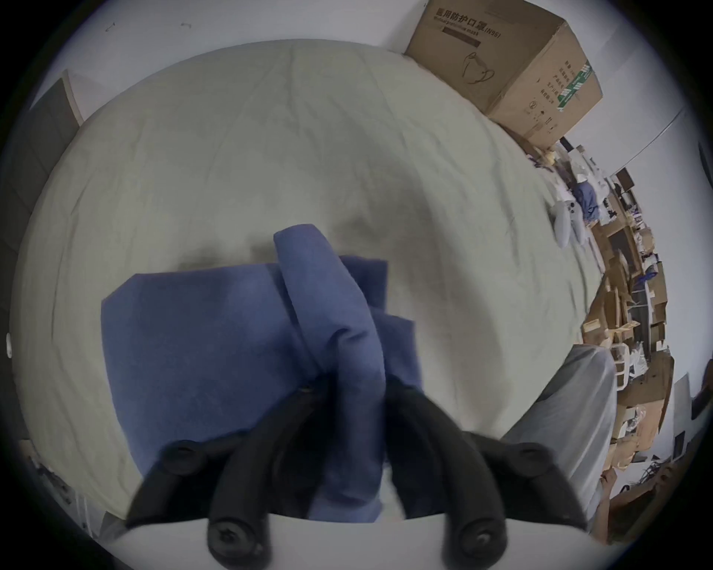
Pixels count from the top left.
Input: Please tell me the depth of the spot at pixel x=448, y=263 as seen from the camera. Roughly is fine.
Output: 19 centimetres
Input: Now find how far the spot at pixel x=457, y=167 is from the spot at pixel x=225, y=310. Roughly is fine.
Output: 31 centimetres
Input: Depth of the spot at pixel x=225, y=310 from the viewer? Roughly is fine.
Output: 11 centimetres
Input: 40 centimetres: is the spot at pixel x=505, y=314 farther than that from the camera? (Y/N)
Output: N
